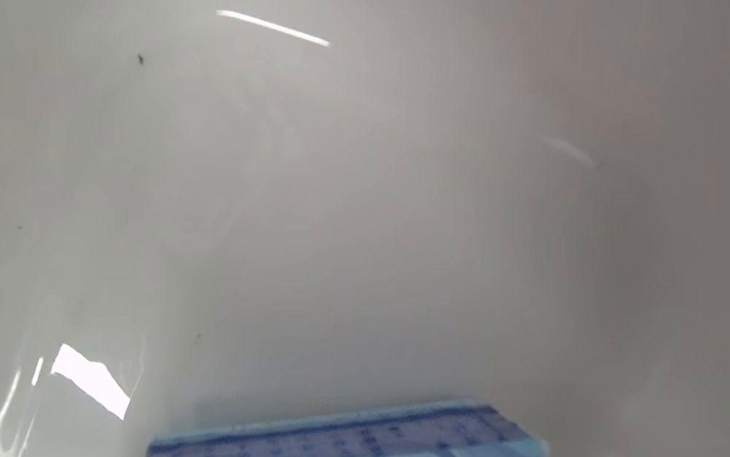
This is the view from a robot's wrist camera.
So is the storage box at pixel (292, 141) further from the camera than 20 cm, would you say? Return JSON.

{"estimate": false}

Looking at this photo, what's the depth of the spot at pixel (1, 122)? [cm] No need to be exact. Return JSON.

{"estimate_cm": 9}

Estimate how far from the lens the spot at pixel (0, 356) is. [cm] No need to be exact. Return JSON.

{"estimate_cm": 10}

Depth of the spot at pixel (382, 331) from the viewer? [cm] No need to be exact. Return JSON.

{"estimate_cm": 11}

how far the spot at pixel (318, 235) from the storage box at pixel (292, 141)
[cm] No need to be exact. Return JSON.

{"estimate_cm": 2}

What's the camera's distance to the spot at pixel (535, 206)? [cm] No need to be exact. Return JSON.

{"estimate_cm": 11}

Report the point-to-point distance between the spot at pixel (1, 122) and the spot at pixel (285, 28). [cm] No need to be exact. Return JSON.

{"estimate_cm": 6}

Estimate the camera's range to the spot at pixel (285, 28). [cm] No need to be exact. Return JSON.

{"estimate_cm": 10}

